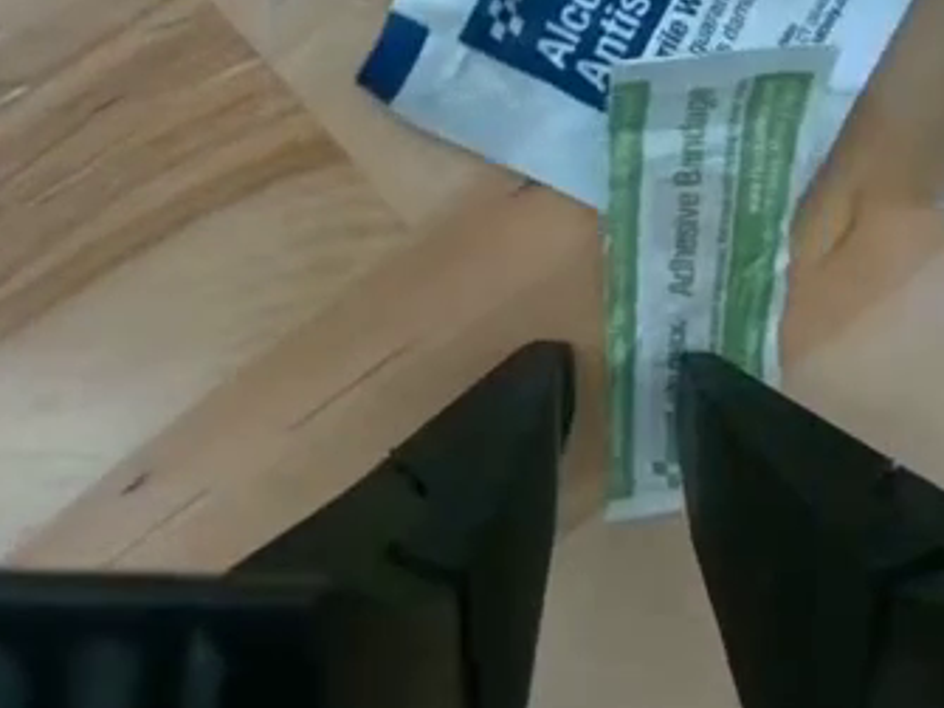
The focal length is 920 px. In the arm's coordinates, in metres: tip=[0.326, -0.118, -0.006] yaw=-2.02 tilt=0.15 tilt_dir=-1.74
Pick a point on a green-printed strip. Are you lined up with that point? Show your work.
Green-printed strip: pixel (691, 235)
Going straight down, the gripper lands at: (599, 389)
Error right in the picture ≈ 0.007 m
Error up in the picture ≈ 0.021 m
Picture right, in the arm's axes = (cos(yaw), sin(yaw)) = (cos(-2.02), sin(-2.02)) = (-0.434, -0.901)
Picture up, in the arm's axes = (-sin(yaw), cos(yaw)) = (0.901, -0.434)
Move = error right × picture right + error up × picture up = 0.007 × (-0.434, -0.901) + 0.021 × (0.901, -0.434) = (0.016, -0.015) m
New position = tip + move = (0.326, -0.118) + (0.016, -0.015) = (0.342, -0.133) m
Length of the move = √(0.016² + (-0.015)²) = 0.022 m
Lined up (within 0.02 m)? 0.022 ≥ 0.02, so no
